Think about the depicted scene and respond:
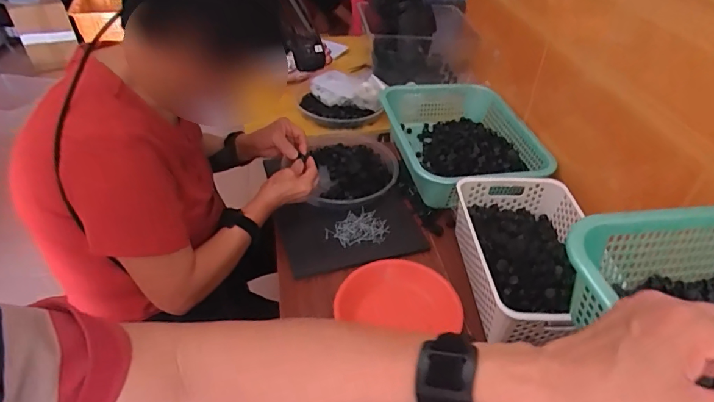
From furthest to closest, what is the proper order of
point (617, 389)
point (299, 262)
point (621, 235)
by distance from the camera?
point (299, 262) → point (621, 235) → point (617, 389)

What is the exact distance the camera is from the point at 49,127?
0.63 meters

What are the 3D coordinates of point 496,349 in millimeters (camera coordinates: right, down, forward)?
(87, 93, 280)

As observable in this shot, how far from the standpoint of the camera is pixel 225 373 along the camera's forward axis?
300 millimetres

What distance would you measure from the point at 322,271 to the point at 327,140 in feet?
1.44

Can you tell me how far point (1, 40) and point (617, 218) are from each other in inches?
111.17

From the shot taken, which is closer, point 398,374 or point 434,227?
point 398,374

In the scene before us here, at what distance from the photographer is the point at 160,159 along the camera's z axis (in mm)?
652

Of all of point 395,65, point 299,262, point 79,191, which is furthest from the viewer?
point 395,65

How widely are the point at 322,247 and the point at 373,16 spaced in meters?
0.89

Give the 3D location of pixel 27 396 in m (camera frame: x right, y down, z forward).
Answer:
(-0.158, 0.094, 0.231)

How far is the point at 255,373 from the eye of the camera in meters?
0.30

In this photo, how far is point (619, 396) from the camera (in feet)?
0.77

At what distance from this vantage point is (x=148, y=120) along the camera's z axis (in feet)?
2.12

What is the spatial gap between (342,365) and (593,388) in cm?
14.8

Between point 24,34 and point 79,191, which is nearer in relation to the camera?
point 79,191

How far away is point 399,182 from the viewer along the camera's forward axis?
3.156 ft

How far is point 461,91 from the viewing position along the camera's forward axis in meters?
1.18

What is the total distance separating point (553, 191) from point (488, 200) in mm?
121

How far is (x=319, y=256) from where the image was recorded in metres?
0.80

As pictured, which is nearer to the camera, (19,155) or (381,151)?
(19,155)

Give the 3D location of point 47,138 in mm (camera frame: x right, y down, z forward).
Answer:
(-402, -81, 637)

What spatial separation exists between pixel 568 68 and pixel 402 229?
53.9 centimetres
